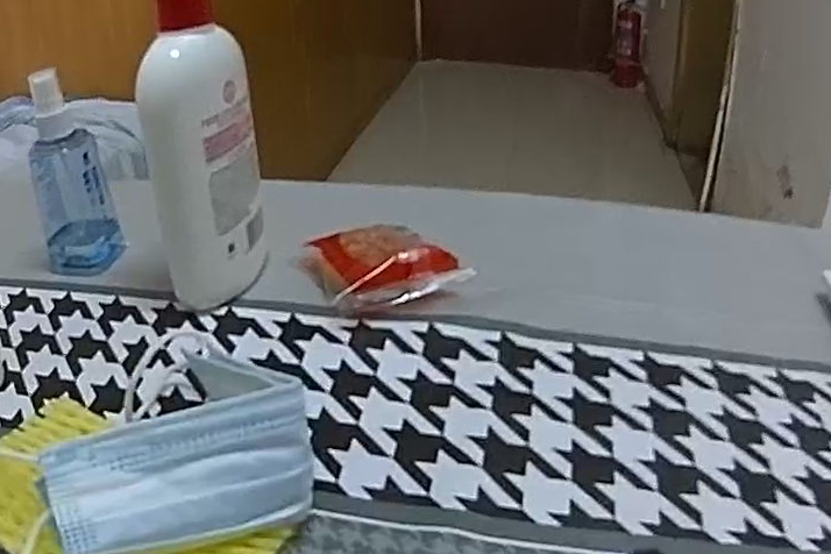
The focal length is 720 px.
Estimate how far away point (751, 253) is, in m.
0.390
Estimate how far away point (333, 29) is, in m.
2.226
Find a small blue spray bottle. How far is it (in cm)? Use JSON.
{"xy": [83, 233], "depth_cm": 42.0}
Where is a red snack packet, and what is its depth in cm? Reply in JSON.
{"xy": [368, 269], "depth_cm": 36.0}
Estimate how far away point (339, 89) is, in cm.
237.2
